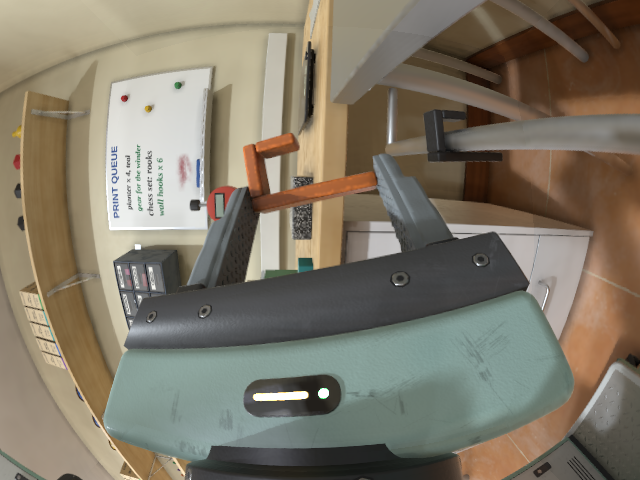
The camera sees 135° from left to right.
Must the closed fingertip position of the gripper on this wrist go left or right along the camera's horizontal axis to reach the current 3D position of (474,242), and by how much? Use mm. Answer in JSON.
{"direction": "right", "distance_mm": 43}

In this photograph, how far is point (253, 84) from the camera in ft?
2.812

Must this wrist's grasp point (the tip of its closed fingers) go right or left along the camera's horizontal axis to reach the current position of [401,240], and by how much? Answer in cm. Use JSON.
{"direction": "right", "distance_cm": 3.6}

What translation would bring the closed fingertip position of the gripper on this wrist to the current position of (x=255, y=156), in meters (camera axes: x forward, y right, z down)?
(-0.005, -0.032, -0.016)

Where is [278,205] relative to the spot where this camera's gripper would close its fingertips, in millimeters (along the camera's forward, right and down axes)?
(-5, -18, 12)

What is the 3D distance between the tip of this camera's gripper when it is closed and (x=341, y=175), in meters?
0.233

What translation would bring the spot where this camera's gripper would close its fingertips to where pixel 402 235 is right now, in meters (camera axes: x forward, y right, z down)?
(-0.051, 0.035, 0.029)

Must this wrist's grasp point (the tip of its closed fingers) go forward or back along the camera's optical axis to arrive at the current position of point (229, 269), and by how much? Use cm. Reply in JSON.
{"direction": "back", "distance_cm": 4.4}

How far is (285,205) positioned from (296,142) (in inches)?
1.46

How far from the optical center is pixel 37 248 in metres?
0.647

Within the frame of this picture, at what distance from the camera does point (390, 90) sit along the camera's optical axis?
27.5 cm

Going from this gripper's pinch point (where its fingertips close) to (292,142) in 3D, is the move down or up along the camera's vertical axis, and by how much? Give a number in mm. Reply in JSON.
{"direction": "up", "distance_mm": 23}

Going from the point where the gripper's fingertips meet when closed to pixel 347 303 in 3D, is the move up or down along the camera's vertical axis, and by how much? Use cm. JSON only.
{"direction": "down", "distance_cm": 4.5}

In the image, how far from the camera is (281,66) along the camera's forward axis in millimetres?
827

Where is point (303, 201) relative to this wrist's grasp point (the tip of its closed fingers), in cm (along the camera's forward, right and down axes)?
(-0.5, -0.5, 1.0)

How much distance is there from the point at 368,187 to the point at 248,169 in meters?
0.067

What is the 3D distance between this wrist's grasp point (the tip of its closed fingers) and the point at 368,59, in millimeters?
108

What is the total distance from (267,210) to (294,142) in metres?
0.041

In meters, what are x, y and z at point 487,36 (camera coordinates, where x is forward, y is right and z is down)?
(0.680, 0.629, -0.764)

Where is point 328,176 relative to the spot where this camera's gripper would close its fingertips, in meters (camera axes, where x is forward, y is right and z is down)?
(0.220, 0.016, -0.057)
